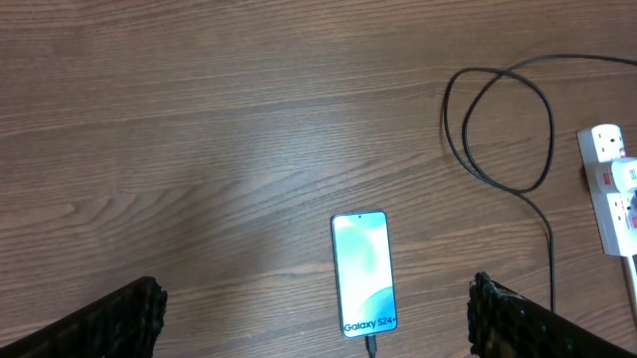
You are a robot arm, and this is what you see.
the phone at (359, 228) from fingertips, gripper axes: 5 cm to the right / 17 cm down / 28 cm forward
